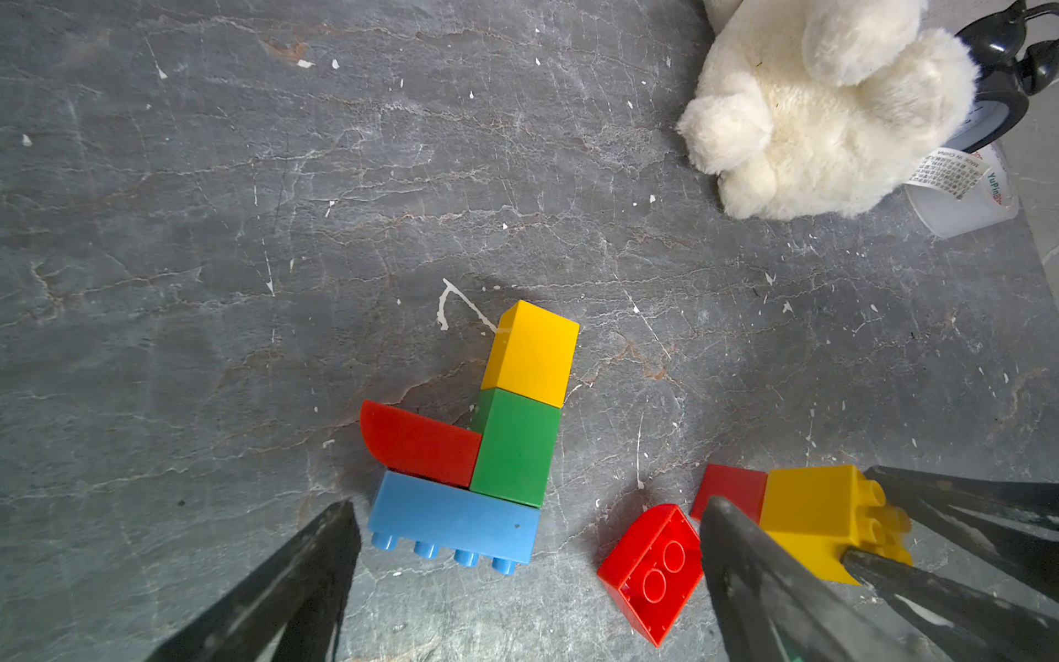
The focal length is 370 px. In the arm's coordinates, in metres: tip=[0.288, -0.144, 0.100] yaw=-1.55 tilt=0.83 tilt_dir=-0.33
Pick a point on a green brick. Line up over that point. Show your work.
Green brick: pixel (516, 423)
Going straight down, the gripper lands at: (478, 495)
Error right in the image ≈ 0.016 m
Error up in the image ≈ 0.026 m
Image right, in the arm's axes = (cos(yaw), sin(yaw)) = (cos(-1.55), sin(-1.55)) = (0.021, -1.000)
Image up, in the arm's axes = (-sin(yaw), cos(yaw)) = (1.000, 0.021)
Move = error right · image right + error up · image up = 0.016 · (0.021, -1.000) + 0.026 · (1.000, 0.021) = (0.026, -0.015) m
New position = tip + move = (0.288, -0.144) + (0.026, -0.015) = (0.314, -0.159) m
Length of the move = √(0.026² + (-0.015)²) = 0.030 m
Lined up to begin with (within 0.02 m)? 0.030 ≥ 0.02, so no
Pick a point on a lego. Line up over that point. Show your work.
Lego: pixel (648, 573)
Going straight down, the gripper lands at: (478, 495)
Error right in the image ≈ 0.085 m
Error up in the image ≈ -0.036 m
Image right, in the arm's axes = (cos(yaw), sin(yaw)) = (cos(-1.55), sin(-1.55)) = (0.021, -1.000)
Image up, in the arm's axes = (-sin(yaw), cos(yaw)) = (1.000, 0.021)
Move = error right · image right + error up · image up = 0.085 · (0.021, -1.000) + (-0.036) · (1.000, 0.021) = (-0.034, -0.086) m
New position = tip + move = (0.288, -0.144) + (-0.034, -0.086) = (0.254, -0.230) m
Length of the move = √((-0.034)² + (-0.086)²) = 0.092 m
Lined up to begin with (within 0.02 m)? 0.092 ≥ 0.02, so no
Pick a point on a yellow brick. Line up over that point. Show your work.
Yellow brick: pixel (531, 357)
Going straight down, the gripper lands at: (478, 495)
Error right in the image ≈ 0.021 m
Error up in the image ≈ 0.053 m
Image right, in the arm's axes = (cos(yaw), sin(yaw)) = (cos(-1.55), sin(-1.55)) = (0.021, -1.000)
Image up, in the arm's axes = (-sin(yaw), cos(yaw)) = (1.000, 0.021)
Move = error right · image right + error up · image up = 0.021 · (0.021, -1.000) + 0.053 · (1.000, 0.021) = (0.053, -0.020) m
New position = tip + move = (0.288, -0.144) + (0.053, -0.020) = (0.341, -0.164) m
Length of the move = √(0.053² + (-0.020)²) = 0.057 m
Lined up to begin with (within 0.02 m)? 0.057 ≥ 0.02, so no
